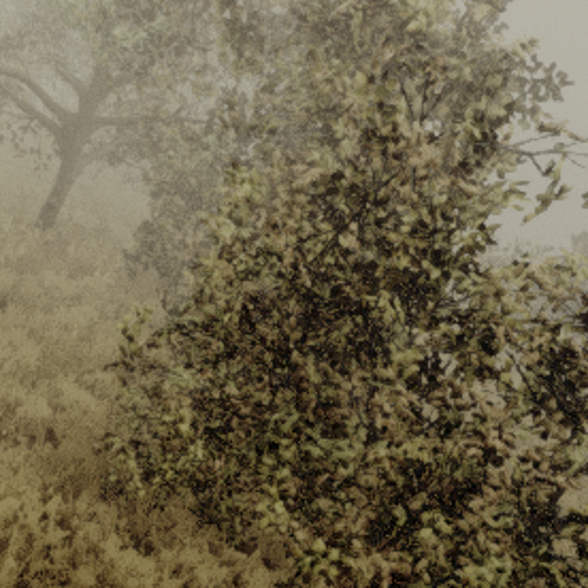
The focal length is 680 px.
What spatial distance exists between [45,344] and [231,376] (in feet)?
12.9

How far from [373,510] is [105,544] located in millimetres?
2156

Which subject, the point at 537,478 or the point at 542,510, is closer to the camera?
the point at 537,478

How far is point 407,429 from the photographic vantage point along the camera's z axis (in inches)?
175

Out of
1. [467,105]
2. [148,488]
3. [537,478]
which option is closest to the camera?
[537,478]

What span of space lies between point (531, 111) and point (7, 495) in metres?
6.17

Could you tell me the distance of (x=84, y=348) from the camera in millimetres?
7581

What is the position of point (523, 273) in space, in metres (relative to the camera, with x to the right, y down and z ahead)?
(1.29, -0.12, 3.90)

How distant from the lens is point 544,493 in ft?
12.7

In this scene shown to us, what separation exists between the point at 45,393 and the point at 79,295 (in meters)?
2.61

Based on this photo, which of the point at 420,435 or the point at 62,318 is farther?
the point at 62,318

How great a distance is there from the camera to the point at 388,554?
401 cm

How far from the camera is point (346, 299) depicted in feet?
14.1

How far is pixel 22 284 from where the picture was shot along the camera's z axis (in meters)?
9.45

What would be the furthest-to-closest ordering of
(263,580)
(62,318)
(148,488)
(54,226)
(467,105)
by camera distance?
(54,226), (62,318), (148,488), (263,580), (467,105)

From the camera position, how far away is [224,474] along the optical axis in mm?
4419

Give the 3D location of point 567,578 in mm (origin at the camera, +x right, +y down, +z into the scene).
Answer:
(1756, 1824, 4512)

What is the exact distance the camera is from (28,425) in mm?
6687

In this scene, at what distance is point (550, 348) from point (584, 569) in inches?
58.3

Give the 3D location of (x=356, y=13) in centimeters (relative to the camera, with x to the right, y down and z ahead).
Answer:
(53, -240, 575)

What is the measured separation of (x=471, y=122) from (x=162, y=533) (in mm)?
3953

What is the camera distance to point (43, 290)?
917 cm

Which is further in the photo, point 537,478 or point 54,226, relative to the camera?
point 54,226
